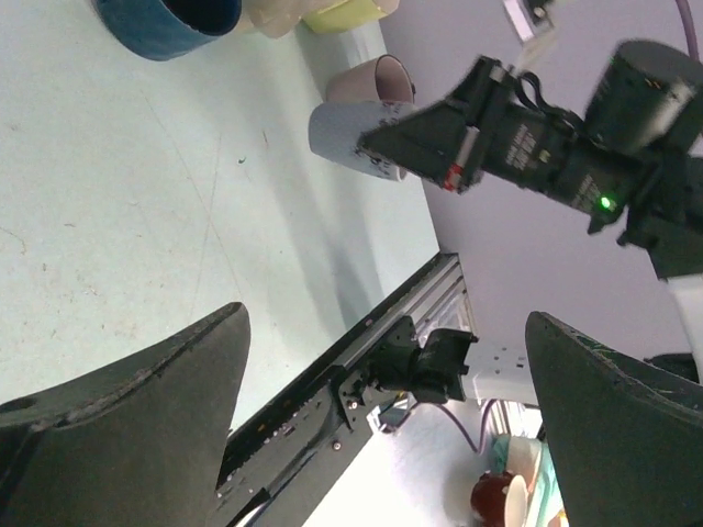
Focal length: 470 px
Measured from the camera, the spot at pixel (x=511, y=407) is 1.038 m away.
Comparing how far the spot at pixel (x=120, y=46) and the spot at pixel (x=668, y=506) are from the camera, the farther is the spot at pixel (x=120, y=46).
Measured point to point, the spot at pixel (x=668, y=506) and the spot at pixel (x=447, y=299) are 0.801 m apart.
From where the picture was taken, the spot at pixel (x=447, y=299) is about 0.858 m away.
